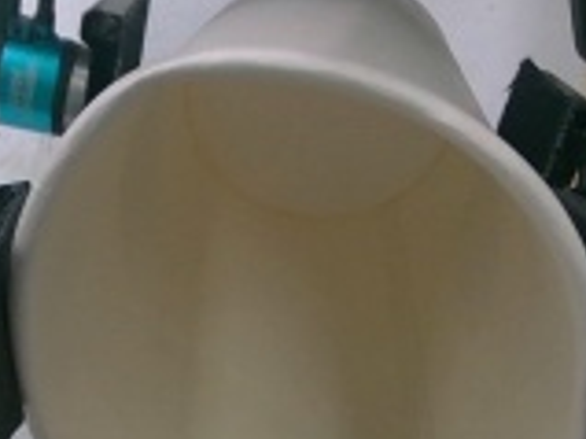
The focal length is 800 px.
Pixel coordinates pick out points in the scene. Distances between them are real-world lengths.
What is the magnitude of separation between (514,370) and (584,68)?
19.3 centimetres

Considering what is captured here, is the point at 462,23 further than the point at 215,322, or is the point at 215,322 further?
the point at 462,23

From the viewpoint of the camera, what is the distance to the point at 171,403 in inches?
4.33

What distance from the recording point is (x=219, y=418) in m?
0.11

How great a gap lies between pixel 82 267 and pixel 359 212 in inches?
3.09

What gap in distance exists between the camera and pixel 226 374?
4.82 inches

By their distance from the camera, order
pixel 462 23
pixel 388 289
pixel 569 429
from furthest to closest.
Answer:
pixel 462 23, pixel 388 289, pixel 569 429

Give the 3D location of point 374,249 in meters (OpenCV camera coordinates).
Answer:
(0.015, 0.006, 0.155)

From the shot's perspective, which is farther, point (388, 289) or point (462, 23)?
point (462, 23)

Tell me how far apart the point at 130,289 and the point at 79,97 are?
0.110 feet

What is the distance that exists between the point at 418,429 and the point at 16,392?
0.173 feet

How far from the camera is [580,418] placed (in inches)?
3.41

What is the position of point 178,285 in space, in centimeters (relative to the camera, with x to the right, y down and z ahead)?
(-1.9, 1.1, 13.0)

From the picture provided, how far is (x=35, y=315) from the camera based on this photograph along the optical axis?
0.292 ft

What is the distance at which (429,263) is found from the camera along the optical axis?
5.34 inches

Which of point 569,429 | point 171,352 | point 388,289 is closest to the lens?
point 569,429

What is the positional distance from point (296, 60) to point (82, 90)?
6.3cm

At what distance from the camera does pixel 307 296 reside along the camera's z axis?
145 millimetres

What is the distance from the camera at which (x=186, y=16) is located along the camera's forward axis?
0.864ft

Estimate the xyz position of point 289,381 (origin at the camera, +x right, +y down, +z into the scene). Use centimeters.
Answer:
(-0.1, 2.5, 12.5)

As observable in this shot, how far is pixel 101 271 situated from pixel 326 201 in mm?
70

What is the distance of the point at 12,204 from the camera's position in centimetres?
9.6
